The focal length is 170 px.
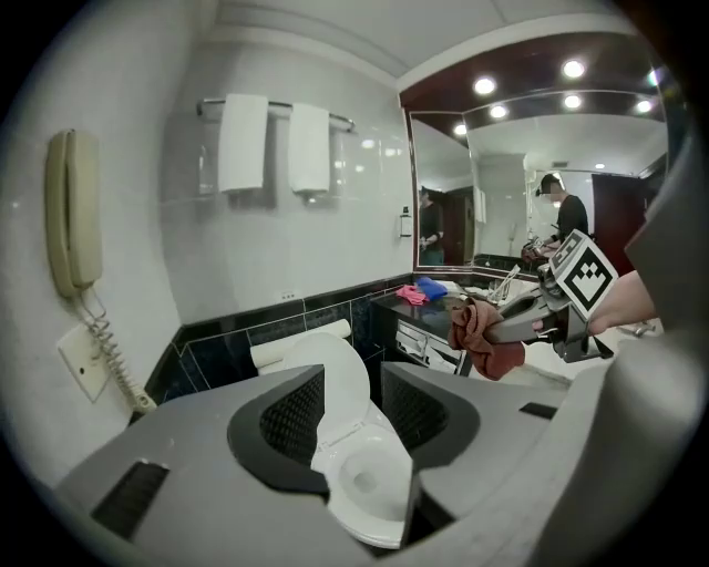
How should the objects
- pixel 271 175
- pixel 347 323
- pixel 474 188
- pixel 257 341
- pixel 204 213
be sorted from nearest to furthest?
pixel 204 213 < pixel 271 175 < pixel 257 341 < pixel 347 323 < pixel 474 188

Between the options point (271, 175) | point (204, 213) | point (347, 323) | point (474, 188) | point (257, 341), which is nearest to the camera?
point (204, 213)

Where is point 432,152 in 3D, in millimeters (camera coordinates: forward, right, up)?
(823, 497, 799)

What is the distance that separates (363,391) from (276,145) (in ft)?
3.270

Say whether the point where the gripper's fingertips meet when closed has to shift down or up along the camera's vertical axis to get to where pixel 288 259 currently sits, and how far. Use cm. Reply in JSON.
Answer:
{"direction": "up", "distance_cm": 13.4}

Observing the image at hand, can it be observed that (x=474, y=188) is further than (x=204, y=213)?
Yes

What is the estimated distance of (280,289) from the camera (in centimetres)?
59.9

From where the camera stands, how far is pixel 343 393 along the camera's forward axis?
1.907ft

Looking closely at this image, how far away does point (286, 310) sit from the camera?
24.49 inches

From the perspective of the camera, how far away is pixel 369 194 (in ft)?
2.427

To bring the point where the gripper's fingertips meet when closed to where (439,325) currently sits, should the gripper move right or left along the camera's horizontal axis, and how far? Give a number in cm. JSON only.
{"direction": "right", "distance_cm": 32.0}

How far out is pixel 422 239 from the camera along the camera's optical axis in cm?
97.3

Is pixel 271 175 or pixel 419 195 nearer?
pixel 271 175

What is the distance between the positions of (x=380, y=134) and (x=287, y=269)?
833 mm

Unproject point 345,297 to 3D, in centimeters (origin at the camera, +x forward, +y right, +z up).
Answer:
(76.7, -3.2, -7.4)

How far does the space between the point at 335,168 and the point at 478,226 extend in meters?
0.902

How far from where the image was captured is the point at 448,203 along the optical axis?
889 millimetres

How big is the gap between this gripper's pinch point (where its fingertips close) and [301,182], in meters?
0.547

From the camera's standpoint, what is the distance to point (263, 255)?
54.1 cm

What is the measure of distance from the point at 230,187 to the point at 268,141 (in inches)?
10.35

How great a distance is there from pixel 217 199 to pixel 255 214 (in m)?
0.135

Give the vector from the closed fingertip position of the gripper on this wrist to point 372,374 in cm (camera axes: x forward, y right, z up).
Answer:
(89.5, 12.8, -55.7)

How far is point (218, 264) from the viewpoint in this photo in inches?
18.19

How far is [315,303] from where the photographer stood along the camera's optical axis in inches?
27.06

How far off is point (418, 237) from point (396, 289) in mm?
349

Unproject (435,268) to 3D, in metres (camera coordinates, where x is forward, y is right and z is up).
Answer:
(0.977, 0.523, 0.080)

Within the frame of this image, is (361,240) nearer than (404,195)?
Yes
